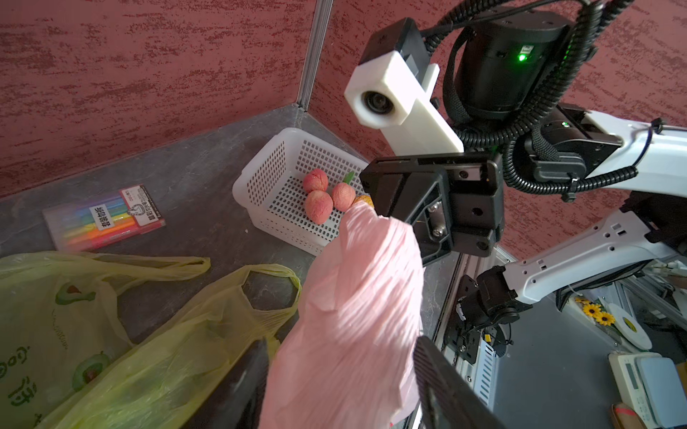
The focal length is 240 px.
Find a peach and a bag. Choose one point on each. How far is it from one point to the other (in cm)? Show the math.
Peach: at (318, 204), depth ≈ 52.7 cm
Bag: at (151, 389), depth ≈ 30.0 cm
Gap in the image plane ≈ 29.2 cm
Depth gap = 52.7 - 30.0 = 22.7 cm
Distance = sqrt(gap in the image plane^2 + depth gap^2) = sqrt(29.2^2 + 22.7^2) = 37.0 cm
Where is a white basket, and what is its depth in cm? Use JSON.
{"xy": [268, 191], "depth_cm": 55.1}
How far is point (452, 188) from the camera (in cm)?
17.0
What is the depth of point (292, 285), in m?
0.46
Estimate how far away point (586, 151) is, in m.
0.20
